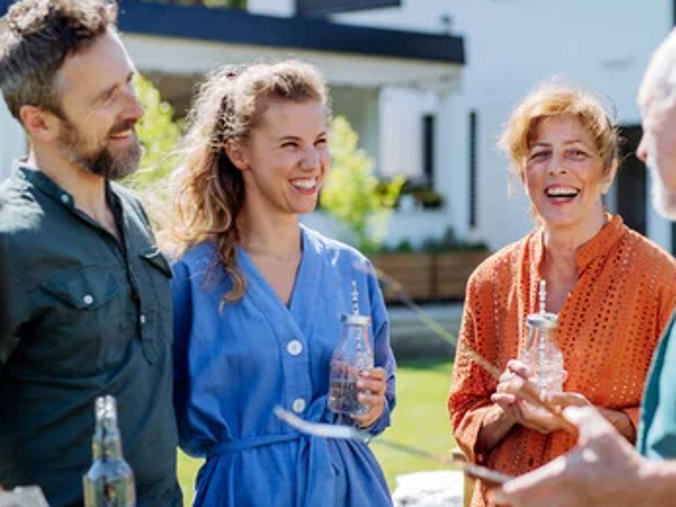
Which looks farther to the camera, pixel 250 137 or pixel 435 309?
pixel 435 309

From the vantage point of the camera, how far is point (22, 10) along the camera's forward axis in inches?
116

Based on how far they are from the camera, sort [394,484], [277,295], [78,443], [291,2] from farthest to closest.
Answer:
[291,2]
[394,484]
[277,295]
[78,443]

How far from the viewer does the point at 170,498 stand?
121 inches

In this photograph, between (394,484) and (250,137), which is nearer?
(250,137)

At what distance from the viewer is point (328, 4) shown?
21111 mm

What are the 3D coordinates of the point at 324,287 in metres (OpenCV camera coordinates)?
(-0.04, 0.09, 3.43)

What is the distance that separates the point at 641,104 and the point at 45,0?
1.42 metres

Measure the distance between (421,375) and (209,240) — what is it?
859 centimetres

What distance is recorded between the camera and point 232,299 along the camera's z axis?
3.27 metres

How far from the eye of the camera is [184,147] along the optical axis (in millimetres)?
3666

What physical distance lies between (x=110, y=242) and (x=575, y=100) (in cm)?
129

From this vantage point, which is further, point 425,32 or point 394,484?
point 425,32

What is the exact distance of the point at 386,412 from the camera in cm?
336

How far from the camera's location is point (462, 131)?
62.5ft

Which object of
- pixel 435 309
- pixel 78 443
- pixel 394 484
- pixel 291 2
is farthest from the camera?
pixel 291 2

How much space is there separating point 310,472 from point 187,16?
1226cm

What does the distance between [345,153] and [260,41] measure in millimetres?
1722

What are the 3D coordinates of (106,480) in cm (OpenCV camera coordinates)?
(-46, 45, 259)

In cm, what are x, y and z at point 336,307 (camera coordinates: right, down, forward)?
(0, 14, 342)

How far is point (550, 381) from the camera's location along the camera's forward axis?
3098 millimetres

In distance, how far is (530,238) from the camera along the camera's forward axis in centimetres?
355

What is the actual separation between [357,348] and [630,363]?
713mm
